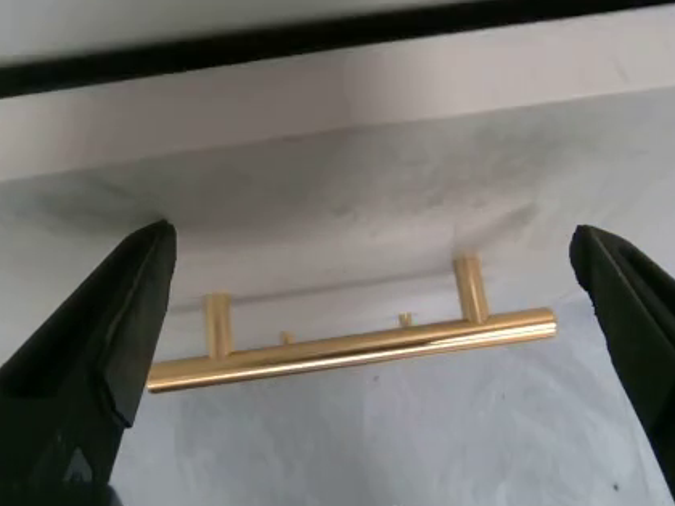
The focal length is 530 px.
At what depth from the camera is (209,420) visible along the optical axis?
0.630m

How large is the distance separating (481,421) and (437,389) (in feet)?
0.205

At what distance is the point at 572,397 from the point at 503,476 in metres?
0.125

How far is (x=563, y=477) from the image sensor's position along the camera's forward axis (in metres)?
0.609

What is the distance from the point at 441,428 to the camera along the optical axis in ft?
2.036

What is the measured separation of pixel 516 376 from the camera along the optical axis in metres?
0.631

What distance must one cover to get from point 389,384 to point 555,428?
20.2 cm

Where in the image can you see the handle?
(349, 347)

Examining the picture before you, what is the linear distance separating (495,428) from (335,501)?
207 mm

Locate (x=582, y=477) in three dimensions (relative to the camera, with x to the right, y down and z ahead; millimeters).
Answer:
(287, 263, 609)

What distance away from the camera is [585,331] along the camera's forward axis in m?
0.641

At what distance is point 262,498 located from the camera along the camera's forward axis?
60.7cm

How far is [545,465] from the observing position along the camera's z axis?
0.612 m

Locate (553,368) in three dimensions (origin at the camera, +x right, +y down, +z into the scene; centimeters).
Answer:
(26.2, 14.0, 63.3)

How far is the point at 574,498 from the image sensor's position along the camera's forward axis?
1.985ft
